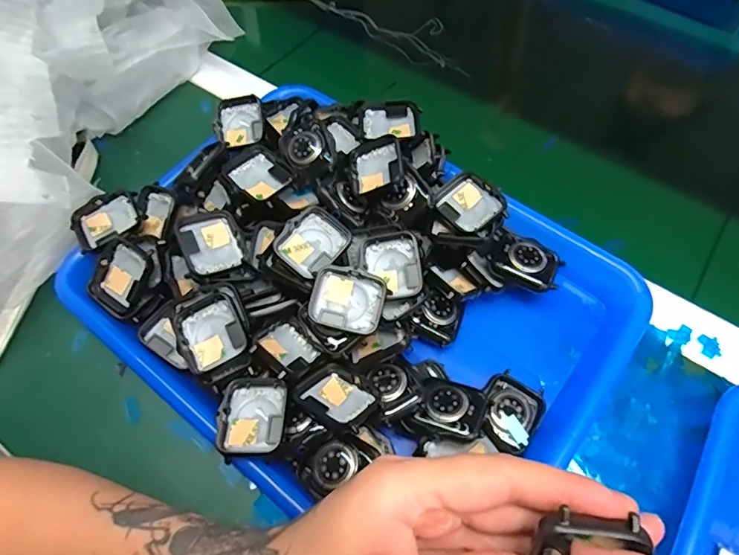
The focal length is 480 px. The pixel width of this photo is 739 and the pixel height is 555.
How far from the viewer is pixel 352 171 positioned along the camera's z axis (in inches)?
13.08

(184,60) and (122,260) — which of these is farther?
(184,60)

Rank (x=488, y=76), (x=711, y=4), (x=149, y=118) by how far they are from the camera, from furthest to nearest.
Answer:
(x=488, y=76) > (x=711, y=4) > (x=149, y=118)

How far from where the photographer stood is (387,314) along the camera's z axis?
0.298 meters

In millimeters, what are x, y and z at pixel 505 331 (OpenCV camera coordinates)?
(94, 37, 333)

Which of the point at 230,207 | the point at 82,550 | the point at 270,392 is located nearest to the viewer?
the point at 82,550

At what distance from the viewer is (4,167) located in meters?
0.289

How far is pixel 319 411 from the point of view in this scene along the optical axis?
0.271 meters

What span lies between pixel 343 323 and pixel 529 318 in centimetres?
13.5

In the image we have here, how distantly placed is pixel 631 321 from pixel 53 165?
1.249 feet

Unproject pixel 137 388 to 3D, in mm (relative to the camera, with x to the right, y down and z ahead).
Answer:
(-153, 74, 320)

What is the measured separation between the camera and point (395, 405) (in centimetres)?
27.8

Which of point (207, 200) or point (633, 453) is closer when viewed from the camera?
point (633, 453)

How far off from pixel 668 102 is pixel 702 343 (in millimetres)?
865

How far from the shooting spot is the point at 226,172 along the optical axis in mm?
325

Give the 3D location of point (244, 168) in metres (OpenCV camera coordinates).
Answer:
(-0.086, -0.075, 0.333)

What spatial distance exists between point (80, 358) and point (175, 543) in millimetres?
179

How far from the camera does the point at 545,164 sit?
0.714 m

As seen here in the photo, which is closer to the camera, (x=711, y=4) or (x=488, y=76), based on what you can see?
(x=711, y=4)

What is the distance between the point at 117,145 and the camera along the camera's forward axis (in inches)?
16.37

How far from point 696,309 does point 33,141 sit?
17.53 inches

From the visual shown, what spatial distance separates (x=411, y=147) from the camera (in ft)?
1.164

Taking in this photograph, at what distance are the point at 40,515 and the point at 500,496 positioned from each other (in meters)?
0.209
